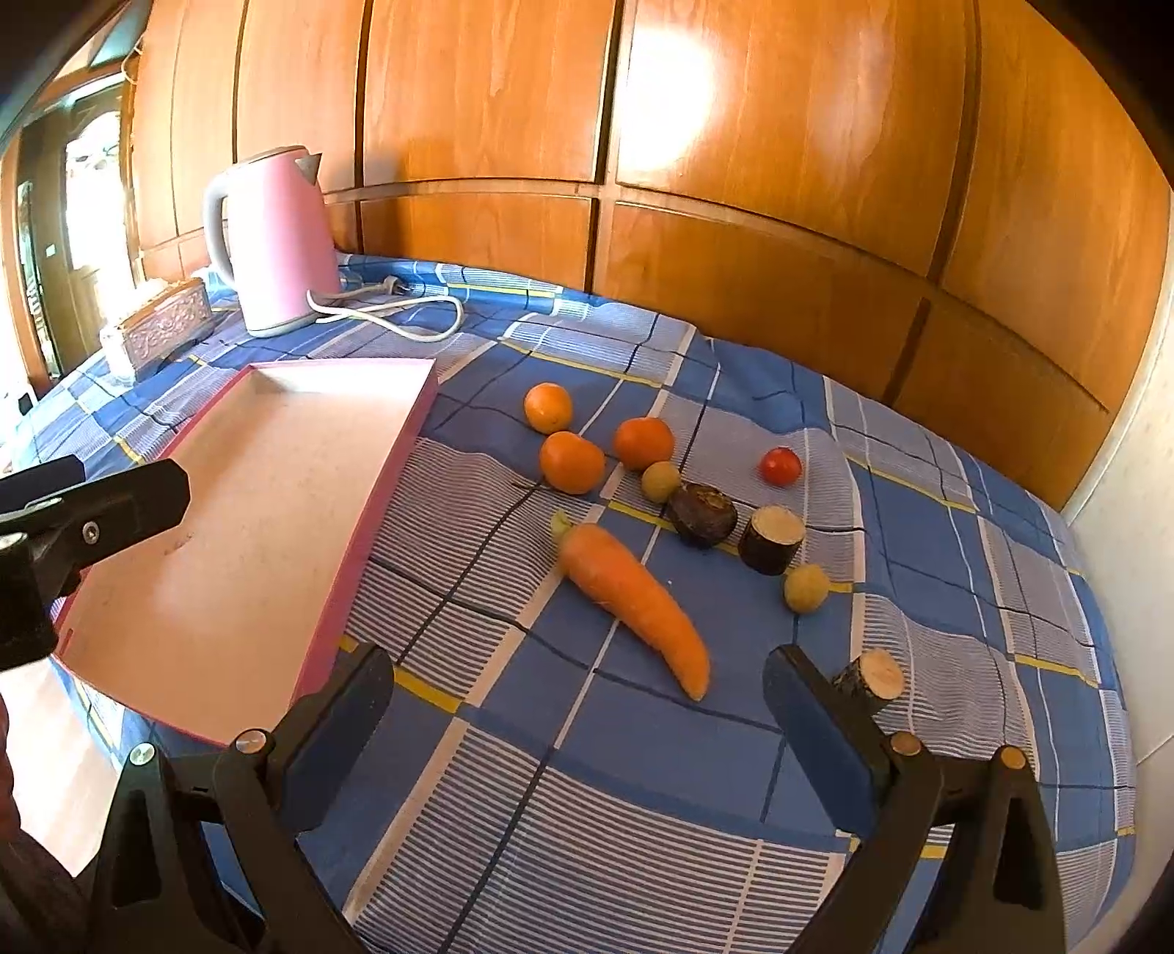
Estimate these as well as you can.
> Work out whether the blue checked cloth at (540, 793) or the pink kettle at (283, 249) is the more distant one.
pink kettle
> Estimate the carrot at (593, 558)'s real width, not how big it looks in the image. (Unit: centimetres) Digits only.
2.5
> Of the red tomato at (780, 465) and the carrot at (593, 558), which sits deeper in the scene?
red tomato
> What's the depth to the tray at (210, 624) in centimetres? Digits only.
17.2
